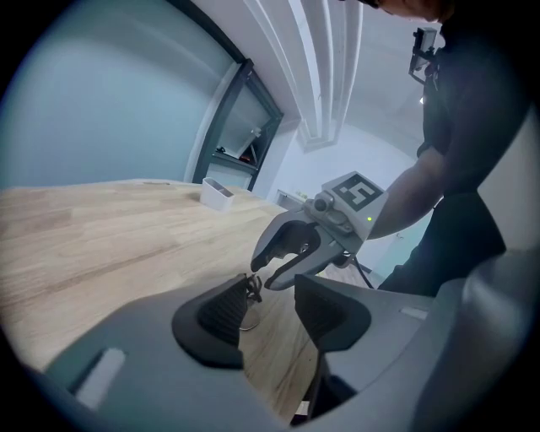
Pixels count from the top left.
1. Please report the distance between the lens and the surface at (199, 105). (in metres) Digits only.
0.725
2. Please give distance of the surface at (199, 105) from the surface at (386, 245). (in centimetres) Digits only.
363.7
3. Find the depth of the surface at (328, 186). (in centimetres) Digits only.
17.3
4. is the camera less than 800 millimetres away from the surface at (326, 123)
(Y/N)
N
